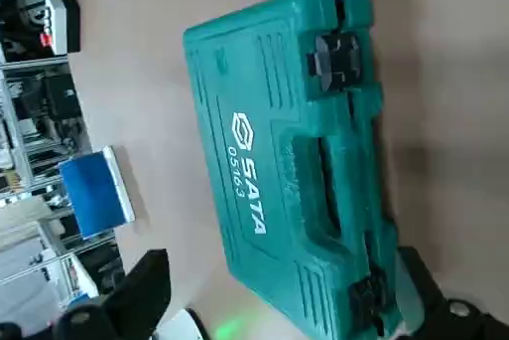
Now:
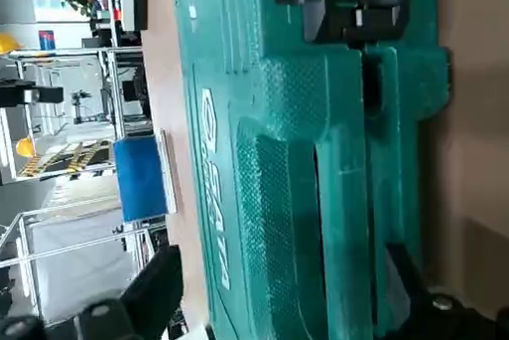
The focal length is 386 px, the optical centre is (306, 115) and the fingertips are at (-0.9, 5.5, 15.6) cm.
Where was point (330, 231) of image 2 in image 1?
[340, 176]
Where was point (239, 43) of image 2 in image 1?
[285, 92]
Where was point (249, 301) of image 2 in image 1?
[290, 227]
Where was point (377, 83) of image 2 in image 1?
[352, 104]
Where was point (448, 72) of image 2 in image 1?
[381, 94]
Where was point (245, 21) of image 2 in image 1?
[290, 83]
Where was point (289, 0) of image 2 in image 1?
[314, 73]
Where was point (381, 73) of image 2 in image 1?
[353, 100]
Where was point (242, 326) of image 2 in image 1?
[281, 247]
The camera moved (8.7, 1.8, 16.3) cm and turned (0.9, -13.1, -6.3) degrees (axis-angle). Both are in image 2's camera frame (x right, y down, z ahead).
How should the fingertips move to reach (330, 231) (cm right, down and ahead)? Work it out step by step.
Same point in image 1: (340, 176)
Lens distortion: small
Corrected for the turn = (340, 176) rotated by (-0.9, 13.1, 6.3) degrees = (425, 194)
Shift in x = 425 - 330 = 95 px
Pixels from centre = 425 - 306 = 119 px
Depth = (focal length * move right - pixels from centre * move ahead) / shift = (386 * 8.7 - 119 * 16.3) / 95 = (3358.2 - 1939.7) / 95 = 1418.5 / 95 = 14.9 cm
Right of the camera = (x - centre x) * depth / focal length = (330 - 306) * 14.9 / 386 = 0.9 cm
Down from the camera = (y - centre y) * depth / focal length = (231 - 115) * 14.9 / 386 = 4.5 cm
Offset = (right, down, depth) - fingertips = (0.9, 4.5, 14.9) - (-0.9, 5.5, 15.6) = (1.8, -1.0, -0.7) cm
Between the fingers? yes
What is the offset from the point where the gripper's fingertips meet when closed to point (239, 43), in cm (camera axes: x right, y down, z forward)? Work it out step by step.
Same point in image 1: (285, 92)
Lens distortion: small
Corrected for the turn = (285, 92) rotated by (-0.9, 13.1, 6.3) degrees = (376, 101)
Shift in x = 376 - 239 = 137 px
Pixels from centre = 376 - 306 = 70 px
Depth = (focal length * move right - pixels from centre * move ahead) / shift = (386 * 8.7 - 70 * 16.3) / 137 = (3358.2 - 1141) / 137 = 2217.2 / 137 = 16.2 cm
Right of the camera = (x - centre x) * depth / focal length = (239 - 306) * 16.2 / 386 = -2.8 cm
Down from the camera = (y - centre y) * depth / focal length = (43 - 115) * 16.2 / 386 = -3.0 cm
Offset = (right, down, depth) - fingertips = (-2.8, -3.0, 16.2) - (-0.9, 5.5, 15.6) = (-1.9, -8.5, 0.6) cm
Between the fingers? no
